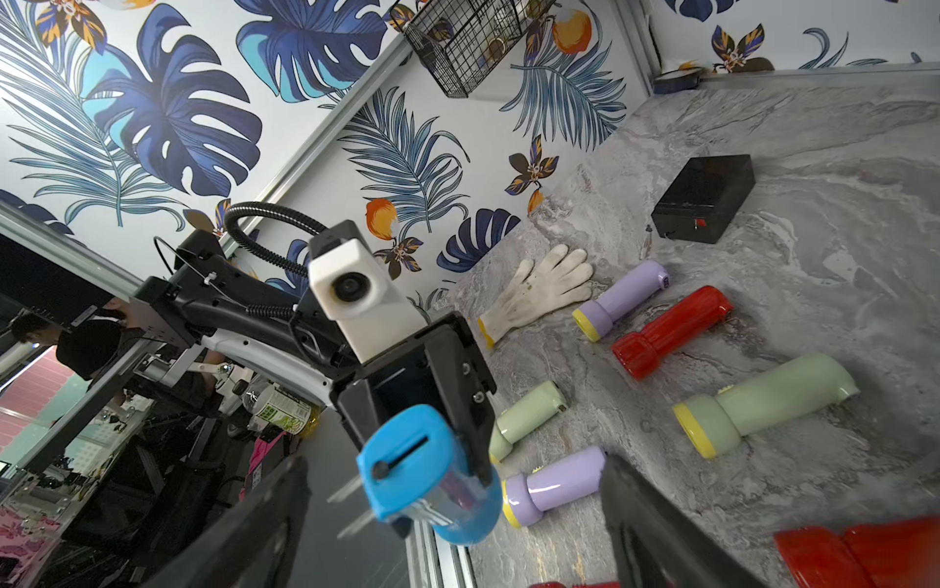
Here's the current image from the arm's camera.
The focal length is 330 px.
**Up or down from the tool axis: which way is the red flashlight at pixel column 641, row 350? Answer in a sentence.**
In the gripper's own frame, the vertical direction toward the red flashlight at pixel column 641, row 350 is down.

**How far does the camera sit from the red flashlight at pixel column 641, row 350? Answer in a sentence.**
From where the picture was taken, the red flashlight at pixel column 641, row 350 is about 0.360 metres away.

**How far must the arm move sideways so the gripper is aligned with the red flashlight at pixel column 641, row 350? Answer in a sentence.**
Centering the tool tip on the red flashlight at pixel column 641, row 350 calls for a sideways translation of 0.201 metres to the right.

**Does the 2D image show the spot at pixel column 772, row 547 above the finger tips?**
No.

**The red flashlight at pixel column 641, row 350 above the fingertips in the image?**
Yes.

